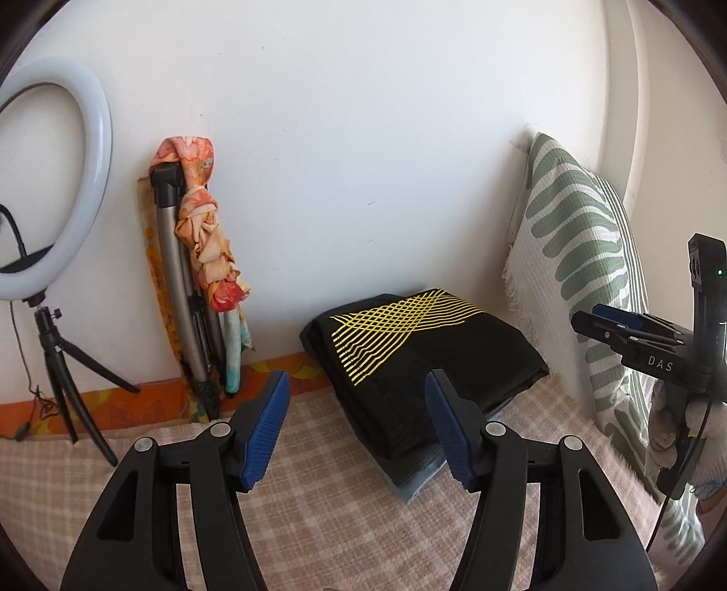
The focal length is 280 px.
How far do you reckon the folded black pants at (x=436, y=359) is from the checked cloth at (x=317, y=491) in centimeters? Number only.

21.0

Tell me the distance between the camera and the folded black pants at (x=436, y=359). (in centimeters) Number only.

32.9

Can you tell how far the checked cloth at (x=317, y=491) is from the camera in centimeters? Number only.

25.3

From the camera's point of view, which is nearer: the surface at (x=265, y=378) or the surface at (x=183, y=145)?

surface at (x=183, y=145)

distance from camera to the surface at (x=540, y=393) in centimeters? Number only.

39.7

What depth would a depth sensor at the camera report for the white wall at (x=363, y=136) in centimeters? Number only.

29.4

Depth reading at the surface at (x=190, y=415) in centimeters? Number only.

28.9

